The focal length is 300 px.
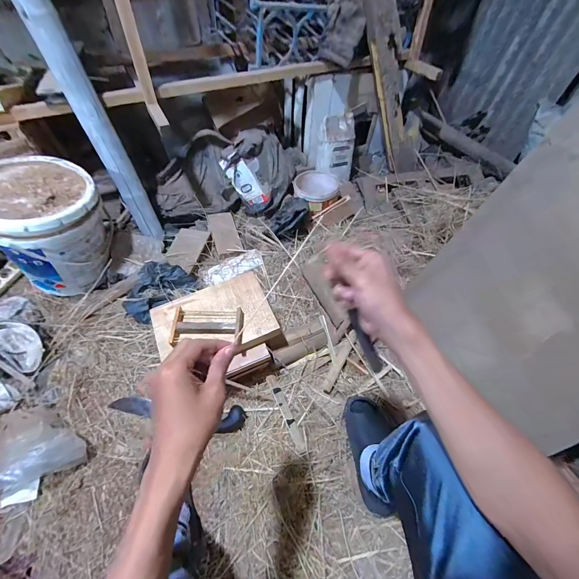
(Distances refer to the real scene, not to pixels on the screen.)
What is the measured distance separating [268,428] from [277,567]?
261mm

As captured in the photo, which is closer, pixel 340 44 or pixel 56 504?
pixel 56 504

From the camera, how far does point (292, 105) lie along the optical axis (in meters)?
1.294

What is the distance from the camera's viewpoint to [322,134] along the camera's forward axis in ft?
4.056

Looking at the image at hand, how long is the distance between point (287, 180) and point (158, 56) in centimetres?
75.8

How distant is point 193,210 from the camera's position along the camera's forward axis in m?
1.199

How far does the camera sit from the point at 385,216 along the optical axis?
3.835 feet

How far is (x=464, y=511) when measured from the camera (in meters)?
0.316

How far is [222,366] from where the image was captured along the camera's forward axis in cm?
31.1

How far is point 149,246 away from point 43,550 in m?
0.819

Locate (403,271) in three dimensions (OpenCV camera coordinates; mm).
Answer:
(378, -60, 977)

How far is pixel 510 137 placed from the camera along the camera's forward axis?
4.349 feet

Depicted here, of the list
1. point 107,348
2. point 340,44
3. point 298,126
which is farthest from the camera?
point 298,126

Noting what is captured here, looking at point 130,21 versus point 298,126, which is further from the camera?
point 298,126

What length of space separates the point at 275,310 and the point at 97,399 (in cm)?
54.5

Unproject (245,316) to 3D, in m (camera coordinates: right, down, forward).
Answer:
(-0.111, 0.068, 0.750)

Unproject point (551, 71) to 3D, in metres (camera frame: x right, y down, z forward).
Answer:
(0.983, -0.819, 1.107)

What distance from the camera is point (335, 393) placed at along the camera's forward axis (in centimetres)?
80.4

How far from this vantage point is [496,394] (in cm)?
79.9

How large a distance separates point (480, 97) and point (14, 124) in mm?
1813

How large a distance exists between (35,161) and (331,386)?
41.08 inches

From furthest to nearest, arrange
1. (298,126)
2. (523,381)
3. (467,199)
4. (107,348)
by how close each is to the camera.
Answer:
(298,126) > (467,199) > (107,348) > (523,381)
